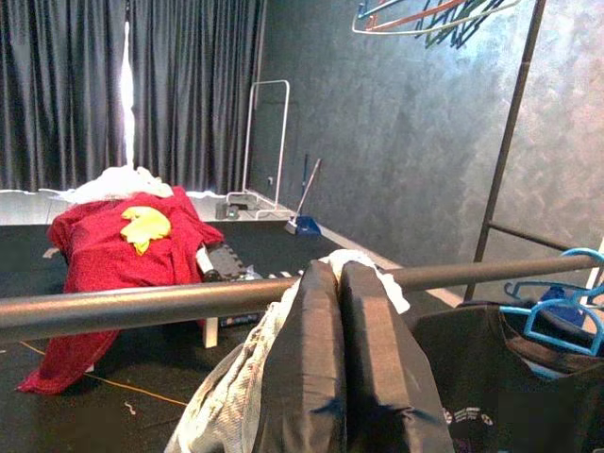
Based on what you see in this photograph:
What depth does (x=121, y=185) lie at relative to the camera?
1.66m

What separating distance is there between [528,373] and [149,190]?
1610mm

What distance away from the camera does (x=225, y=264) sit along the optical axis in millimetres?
1415

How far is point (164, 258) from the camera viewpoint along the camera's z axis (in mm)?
1298

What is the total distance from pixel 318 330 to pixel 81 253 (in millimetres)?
1334

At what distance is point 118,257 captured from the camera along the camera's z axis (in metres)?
1.24

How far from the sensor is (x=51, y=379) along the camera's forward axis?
4.003 feet

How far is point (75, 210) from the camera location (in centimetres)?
156.4

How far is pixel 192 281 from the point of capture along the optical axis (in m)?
1.27

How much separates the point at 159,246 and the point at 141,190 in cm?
46.0

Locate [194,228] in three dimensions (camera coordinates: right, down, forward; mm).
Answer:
(-428, 0, 1479)

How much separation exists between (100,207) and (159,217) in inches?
12.76

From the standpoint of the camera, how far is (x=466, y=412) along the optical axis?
491 millimetres

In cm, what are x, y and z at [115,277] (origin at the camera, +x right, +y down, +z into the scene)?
(-58.3, 15.0, 117.4)

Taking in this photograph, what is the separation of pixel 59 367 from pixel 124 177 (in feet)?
2.65

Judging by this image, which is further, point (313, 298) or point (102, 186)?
point (102, 186)

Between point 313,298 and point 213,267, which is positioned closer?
point 313,298

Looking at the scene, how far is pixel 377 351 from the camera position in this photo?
6.7 cm

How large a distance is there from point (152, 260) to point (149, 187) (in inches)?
21.68

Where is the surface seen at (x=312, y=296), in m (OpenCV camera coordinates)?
(0.001, 0.014, 0.078)
